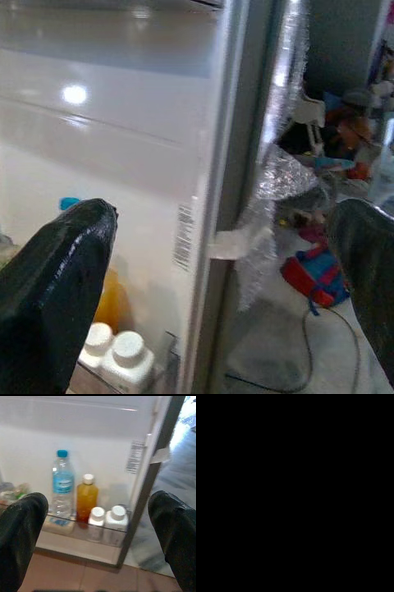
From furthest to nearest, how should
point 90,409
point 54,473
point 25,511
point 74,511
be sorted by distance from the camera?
point 74,511 > point 54,473 > point 90,409 > point 25,511

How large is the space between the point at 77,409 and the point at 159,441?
214 mm

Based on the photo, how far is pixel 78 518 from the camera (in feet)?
1.779

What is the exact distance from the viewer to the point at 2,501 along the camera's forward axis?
522mm

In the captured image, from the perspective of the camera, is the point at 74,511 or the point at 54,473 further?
the point at 74,511

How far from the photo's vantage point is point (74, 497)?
20.79 inches

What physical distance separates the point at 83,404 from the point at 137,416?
13.1 cm

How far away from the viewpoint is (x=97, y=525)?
19.16 inches

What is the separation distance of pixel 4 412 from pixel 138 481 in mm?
423

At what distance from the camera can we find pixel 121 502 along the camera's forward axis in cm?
55.3

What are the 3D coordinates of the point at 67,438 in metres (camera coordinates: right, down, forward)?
(-0.082, -0.152, 0.452)

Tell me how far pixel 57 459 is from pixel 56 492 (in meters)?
0.097

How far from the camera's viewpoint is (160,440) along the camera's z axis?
1.368 feet

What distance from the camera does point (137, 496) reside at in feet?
1.725

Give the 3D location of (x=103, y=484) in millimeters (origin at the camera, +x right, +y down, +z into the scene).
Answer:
(16, -28, 526)

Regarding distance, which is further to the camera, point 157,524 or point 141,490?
point 141,490

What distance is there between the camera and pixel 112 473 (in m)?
0.497

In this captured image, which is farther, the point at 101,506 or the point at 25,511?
the point at 101,506

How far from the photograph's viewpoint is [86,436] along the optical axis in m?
0.442

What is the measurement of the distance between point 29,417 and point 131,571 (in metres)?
0.861

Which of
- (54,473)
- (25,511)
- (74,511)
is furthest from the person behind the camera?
(74,511)

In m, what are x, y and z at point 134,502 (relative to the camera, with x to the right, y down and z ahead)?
(0.114, 0.027, 0.540)

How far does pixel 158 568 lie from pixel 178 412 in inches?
32.55
